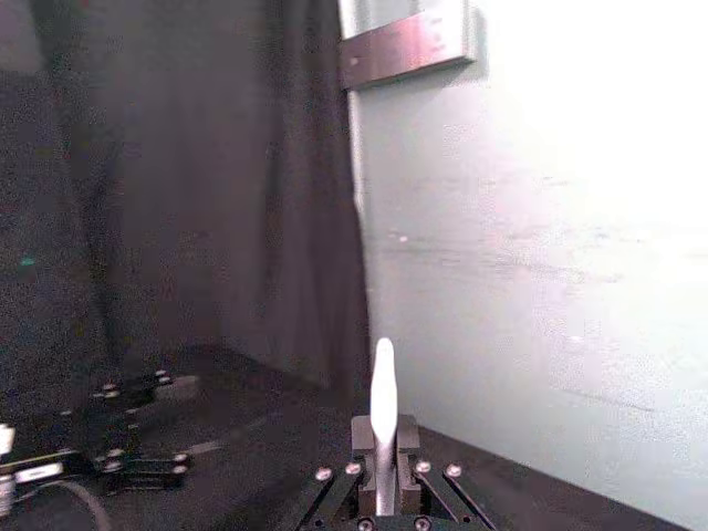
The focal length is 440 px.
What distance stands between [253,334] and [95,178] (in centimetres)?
39.3

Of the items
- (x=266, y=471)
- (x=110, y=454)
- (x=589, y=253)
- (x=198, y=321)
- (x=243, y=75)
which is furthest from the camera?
(x=198, y=321)

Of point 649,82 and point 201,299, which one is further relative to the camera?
point 201,299

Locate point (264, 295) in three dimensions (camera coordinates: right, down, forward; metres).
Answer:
(-0.175, 0.059, 0.867)

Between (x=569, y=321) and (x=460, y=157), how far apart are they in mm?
317

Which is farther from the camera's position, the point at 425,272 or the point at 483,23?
the point at 425,272

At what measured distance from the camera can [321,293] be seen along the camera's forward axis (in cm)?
90.0

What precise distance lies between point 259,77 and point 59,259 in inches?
17.90

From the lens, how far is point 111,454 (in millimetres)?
294

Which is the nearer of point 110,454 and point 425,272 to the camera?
point 110,454

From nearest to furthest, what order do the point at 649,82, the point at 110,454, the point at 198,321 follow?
the point at 110,454, the point at 649,82, the point at 198,321

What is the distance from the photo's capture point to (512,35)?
25.60 inches

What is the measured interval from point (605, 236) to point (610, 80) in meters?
0.211

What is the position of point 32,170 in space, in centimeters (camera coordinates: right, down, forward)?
(-46.9, -14.0, 63.2)

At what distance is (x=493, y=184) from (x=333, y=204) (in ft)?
1.021

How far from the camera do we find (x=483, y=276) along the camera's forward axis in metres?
0.749

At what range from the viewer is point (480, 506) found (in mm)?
116

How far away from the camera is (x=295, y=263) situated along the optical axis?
0.877 meters

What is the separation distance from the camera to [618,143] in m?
0.585

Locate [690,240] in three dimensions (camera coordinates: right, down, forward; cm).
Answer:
(43.2, -3.3, 55.2)

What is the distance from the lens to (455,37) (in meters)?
0.668

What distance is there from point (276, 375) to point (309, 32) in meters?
0.621

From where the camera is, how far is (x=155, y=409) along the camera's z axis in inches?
23.07
